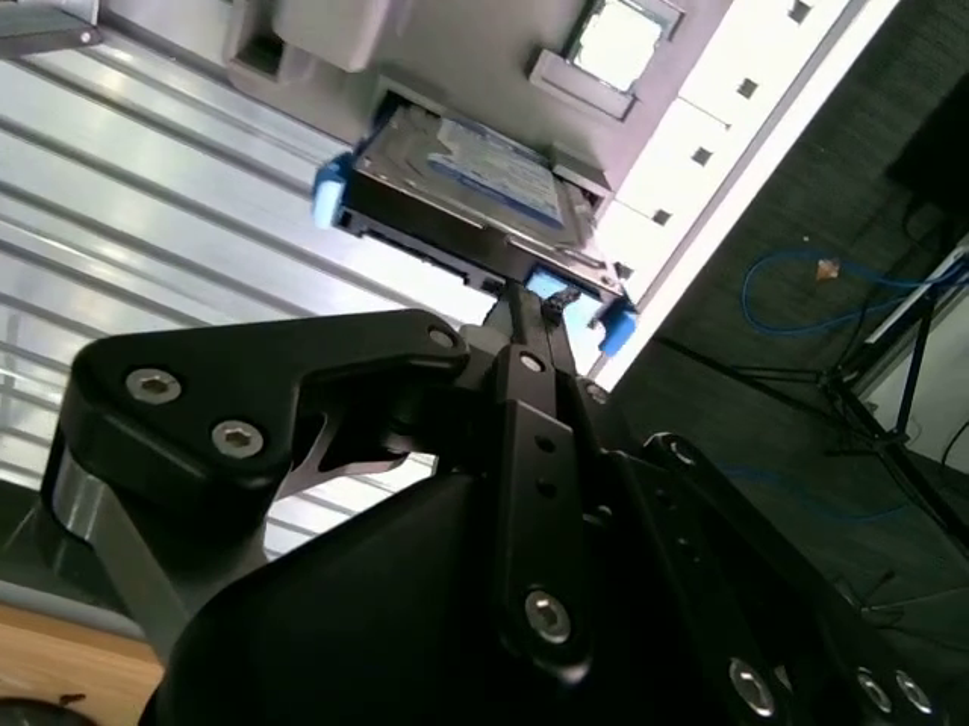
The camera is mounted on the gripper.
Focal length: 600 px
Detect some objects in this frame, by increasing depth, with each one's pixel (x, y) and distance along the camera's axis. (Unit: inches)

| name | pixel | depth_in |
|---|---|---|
| black tripod | [848, 415] | 46.5 |
| blue cable | [866, 273] | 48.5 |
| blue cable | [744, 474] | 59.7 |

